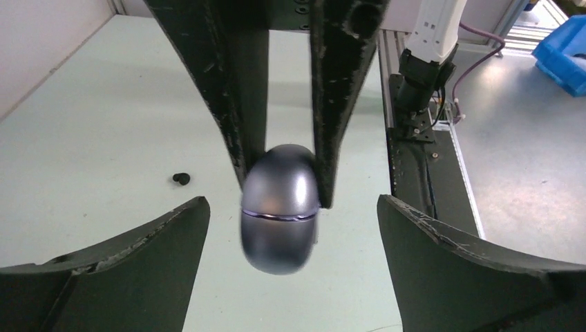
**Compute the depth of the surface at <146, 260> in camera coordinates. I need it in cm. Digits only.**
9.0

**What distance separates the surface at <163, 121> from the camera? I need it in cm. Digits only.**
55.7

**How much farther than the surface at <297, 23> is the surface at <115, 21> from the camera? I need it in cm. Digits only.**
65.3

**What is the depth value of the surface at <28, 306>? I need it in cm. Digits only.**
5.2

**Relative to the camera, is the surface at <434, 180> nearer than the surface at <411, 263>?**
No.

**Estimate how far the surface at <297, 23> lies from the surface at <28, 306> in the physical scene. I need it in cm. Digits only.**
12.7

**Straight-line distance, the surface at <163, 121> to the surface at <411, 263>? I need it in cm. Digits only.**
54.9

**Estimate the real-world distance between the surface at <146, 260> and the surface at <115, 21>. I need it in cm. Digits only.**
91.7

